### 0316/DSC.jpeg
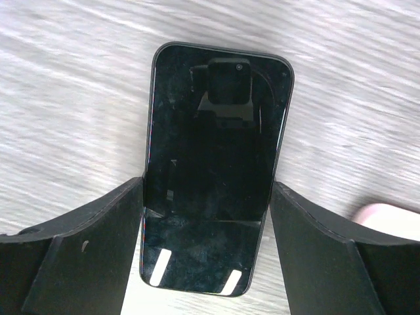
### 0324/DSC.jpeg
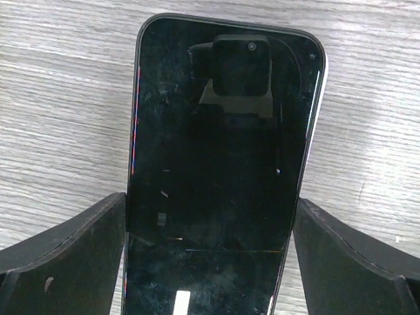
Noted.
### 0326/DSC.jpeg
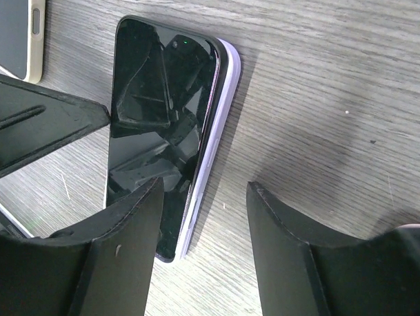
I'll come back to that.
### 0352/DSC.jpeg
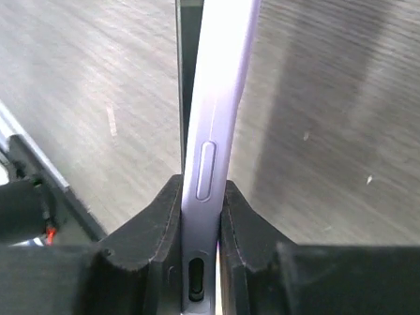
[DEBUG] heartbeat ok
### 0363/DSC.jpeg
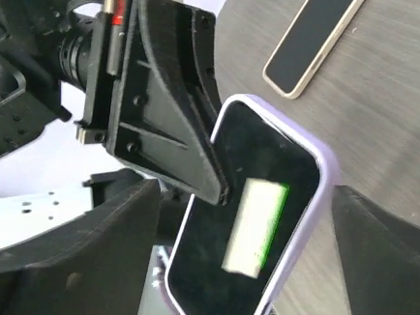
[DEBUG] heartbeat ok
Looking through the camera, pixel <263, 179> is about one hundred eighty-six millimetres away.
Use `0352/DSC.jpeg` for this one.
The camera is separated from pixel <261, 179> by one hundred ninety-eight millimetres.
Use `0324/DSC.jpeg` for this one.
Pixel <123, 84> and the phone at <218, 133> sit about sixty-three millimetres from each other.
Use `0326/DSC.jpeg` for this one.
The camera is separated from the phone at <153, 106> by one hundred fifty-three millimetres.
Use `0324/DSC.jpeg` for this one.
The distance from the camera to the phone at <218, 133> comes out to one hundred thirty-six millimetres.
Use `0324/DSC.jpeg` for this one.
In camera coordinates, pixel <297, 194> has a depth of one hundred forty-one millimetres.
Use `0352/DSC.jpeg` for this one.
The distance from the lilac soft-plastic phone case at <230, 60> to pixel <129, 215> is two hundred thirty-five millimetres.
